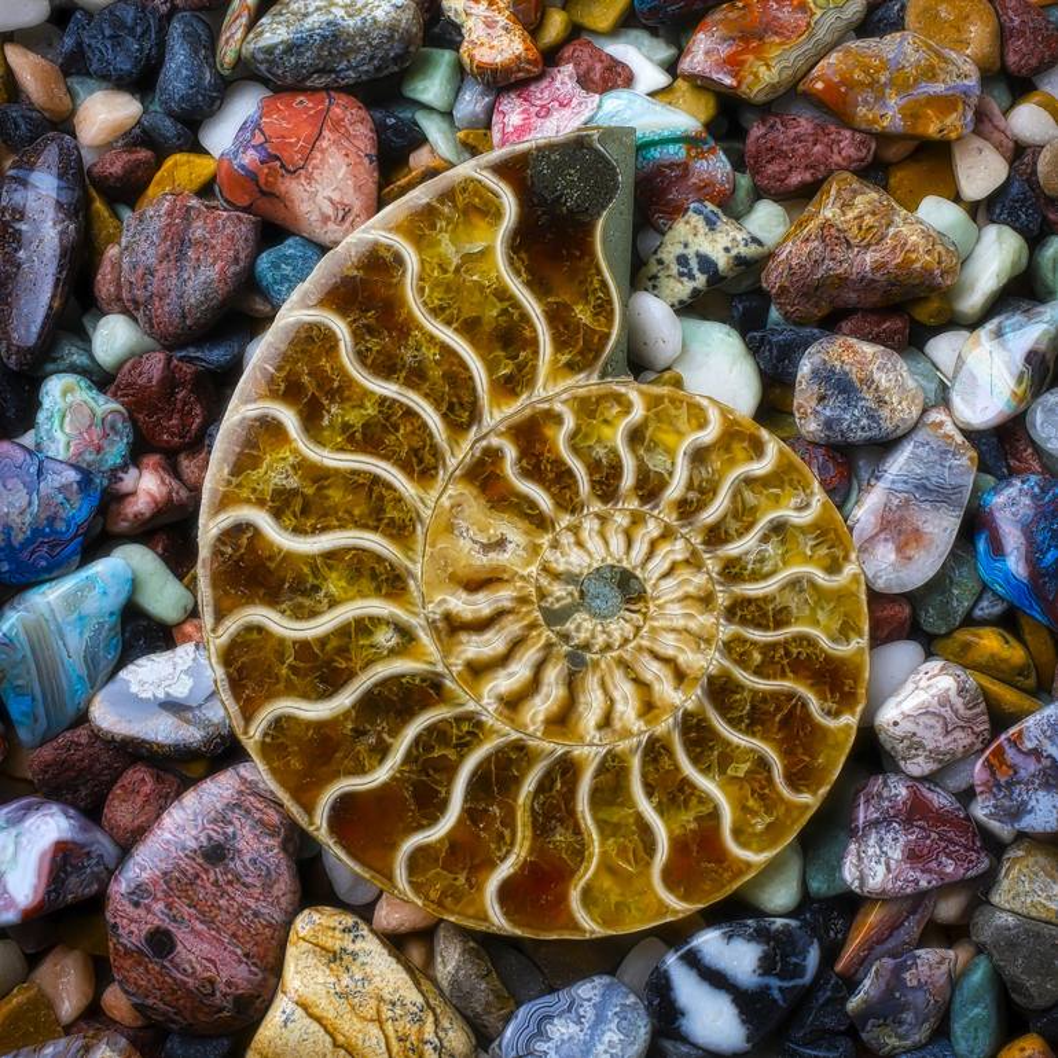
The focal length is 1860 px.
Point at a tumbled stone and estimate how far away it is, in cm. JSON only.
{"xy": [205, 907], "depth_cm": 23.6}
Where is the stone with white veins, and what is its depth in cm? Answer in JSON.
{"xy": [731, 983], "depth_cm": 23.3}
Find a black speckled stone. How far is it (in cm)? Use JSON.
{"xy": [190, 70], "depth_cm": 24.8}
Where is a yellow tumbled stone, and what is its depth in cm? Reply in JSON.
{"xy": [989, 654], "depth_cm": 24.1}
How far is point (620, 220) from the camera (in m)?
0.231
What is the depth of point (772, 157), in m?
0.249
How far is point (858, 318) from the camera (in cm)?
24.5
